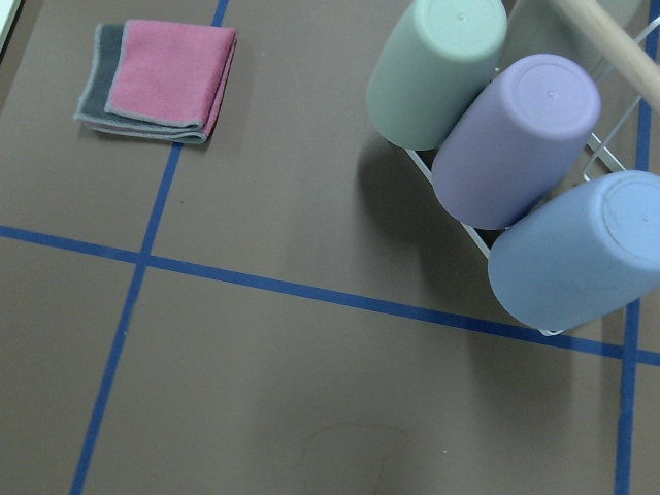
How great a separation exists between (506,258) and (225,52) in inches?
12.62

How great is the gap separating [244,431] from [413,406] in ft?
0.44

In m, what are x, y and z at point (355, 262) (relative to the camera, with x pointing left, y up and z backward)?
(-0.021, -0.014, -0.398)

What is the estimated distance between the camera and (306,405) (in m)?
0.37

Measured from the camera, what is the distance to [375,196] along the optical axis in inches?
16.15

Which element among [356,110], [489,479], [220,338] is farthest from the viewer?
[356,110]

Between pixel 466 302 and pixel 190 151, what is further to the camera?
pixel 190 151

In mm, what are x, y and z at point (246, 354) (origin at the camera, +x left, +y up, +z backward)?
(68, -89, -389)

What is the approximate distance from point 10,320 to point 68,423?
4.25 inches

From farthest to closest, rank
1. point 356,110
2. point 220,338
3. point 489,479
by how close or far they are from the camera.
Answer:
point 356,110 > point 220,338 > point 489,479

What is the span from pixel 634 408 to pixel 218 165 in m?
0.39

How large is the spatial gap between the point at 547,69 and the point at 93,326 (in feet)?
1.28

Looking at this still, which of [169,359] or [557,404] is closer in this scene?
[557,404]

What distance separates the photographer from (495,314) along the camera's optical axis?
0.38 metres

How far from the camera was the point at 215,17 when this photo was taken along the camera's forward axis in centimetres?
47.4

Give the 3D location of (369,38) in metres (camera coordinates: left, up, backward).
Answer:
(-0.037, 0.196, -0.449)

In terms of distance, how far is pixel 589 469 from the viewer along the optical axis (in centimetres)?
34.3

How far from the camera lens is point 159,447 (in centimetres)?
37.9

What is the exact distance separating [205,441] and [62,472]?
12.1 cm

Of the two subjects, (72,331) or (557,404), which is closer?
(557,404)

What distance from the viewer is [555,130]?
0.24 m

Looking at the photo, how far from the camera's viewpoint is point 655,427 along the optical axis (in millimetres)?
345

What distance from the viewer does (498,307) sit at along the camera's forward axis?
0.38m
